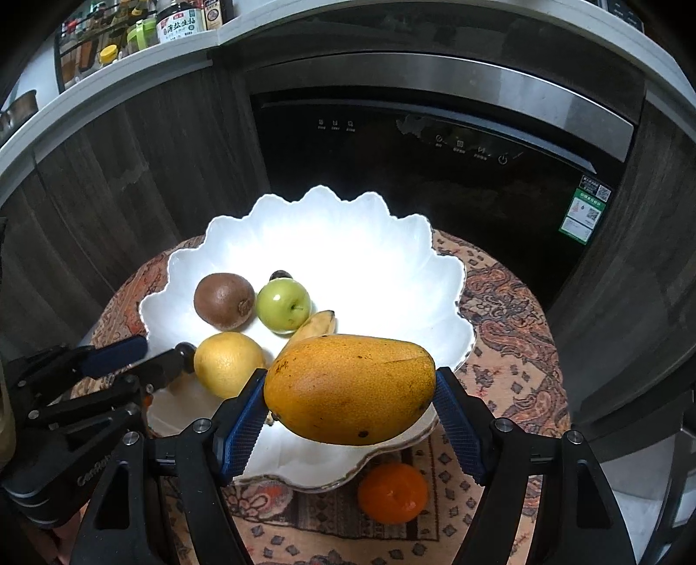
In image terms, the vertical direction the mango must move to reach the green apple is up.
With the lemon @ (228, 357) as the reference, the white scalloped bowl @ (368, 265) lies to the right in the picture.
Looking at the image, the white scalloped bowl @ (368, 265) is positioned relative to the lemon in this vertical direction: up.
